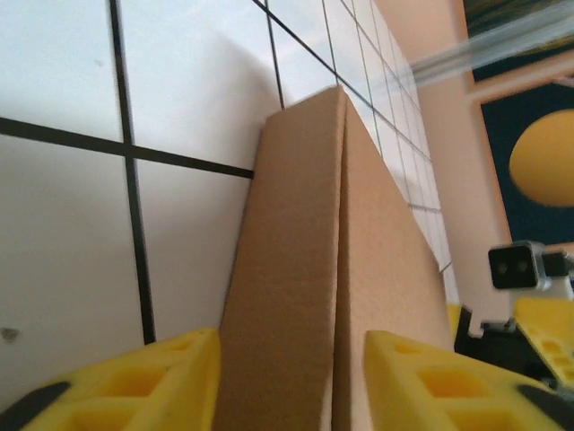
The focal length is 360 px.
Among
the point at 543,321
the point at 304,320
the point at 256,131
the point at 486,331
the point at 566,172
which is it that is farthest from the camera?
the point at 566,172

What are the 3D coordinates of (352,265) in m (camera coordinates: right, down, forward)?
(0.021, 0.015, 0.110)

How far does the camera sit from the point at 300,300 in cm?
10.5

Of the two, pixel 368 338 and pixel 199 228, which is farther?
pixel 199 228

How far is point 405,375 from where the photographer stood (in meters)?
0.068

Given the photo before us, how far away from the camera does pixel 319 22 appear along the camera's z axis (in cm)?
27.6

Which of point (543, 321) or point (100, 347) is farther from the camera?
point (543, 321)

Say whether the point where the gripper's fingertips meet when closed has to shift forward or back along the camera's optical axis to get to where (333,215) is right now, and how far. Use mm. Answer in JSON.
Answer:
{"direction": "forward", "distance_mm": 21}

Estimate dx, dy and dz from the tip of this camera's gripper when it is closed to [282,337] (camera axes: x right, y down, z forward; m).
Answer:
(-0.002, 0.000, 0.009)

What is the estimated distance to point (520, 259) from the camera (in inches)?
12.36

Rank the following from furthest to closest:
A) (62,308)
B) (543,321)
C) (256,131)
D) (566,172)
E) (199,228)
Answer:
(566,172)
(543,321)
(256,131)
(199,228)
(62,308)

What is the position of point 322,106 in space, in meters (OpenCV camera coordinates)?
(0.015, -0.046, 0.147)

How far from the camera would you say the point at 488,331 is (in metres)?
0.323

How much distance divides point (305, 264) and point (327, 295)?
0.045 ft

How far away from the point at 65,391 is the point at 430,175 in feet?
2.224

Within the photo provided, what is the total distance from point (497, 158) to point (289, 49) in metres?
0.651

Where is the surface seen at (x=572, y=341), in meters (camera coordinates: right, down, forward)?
(0.171, 0.074, 0.209)

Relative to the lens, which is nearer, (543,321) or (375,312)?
(375,312)

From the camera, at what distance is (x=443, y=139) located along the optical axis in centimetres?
75.7

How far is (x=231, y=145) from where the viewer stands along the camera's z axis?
0.148m

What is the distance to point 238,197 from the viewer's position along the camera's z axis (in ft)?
0.475

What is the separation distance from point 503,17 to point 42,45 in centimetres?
79.8

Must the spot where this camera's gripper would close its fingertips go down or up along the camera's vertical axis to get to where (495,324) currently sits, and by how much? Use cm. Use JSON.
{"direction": "down", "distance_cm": 6.6}

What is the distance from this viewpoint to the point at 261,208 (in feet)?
0.451

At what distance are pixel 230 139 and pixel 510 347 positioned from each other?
29.5 cm

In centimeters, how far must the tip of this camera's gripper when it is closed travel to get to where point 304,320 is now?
1.0

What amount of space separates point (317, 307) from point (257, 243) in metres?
0.037
